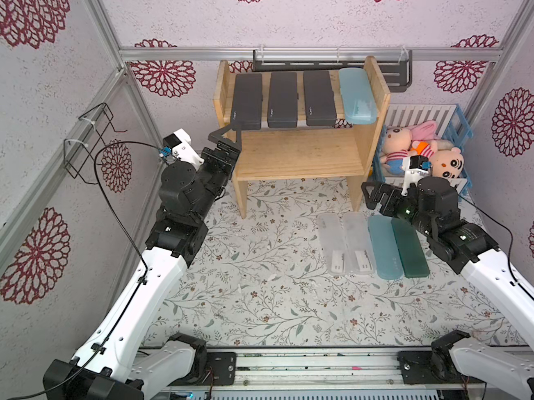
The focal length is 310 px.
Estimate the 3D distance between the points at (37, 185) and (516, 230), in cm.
127.1
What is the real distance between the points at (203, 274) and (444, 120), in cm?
101.1
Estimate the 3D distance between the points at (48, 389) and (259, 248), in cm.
62.3
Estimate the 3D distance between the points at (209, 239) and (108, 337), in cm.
58.1
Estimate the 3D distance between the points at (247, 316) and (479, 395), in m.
0.596
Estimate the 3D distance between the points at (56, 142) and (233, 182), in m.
0.437
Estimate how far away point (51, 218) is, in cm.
71.2
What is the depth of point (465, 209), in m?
1.076
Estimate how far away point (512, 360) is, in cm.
53.2
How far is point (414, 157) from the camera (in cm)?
66.2
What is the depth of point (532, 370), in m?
0.489
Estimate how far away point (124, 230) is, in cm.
45.1
